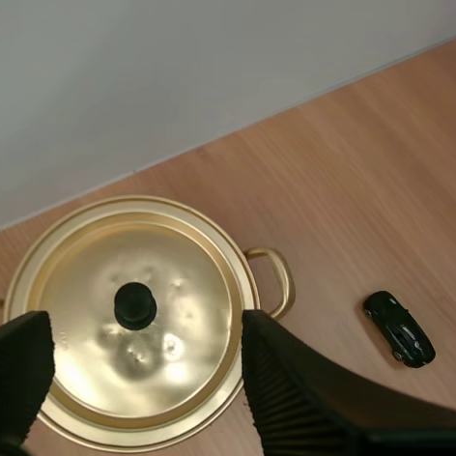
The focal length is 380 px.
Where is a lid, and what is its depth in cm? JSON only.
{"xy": [165, 290], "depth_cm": 25.6}
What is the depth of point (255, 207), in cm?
37.2
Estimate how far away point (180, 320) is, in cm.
24.9
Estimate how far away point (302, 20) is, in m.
0.303
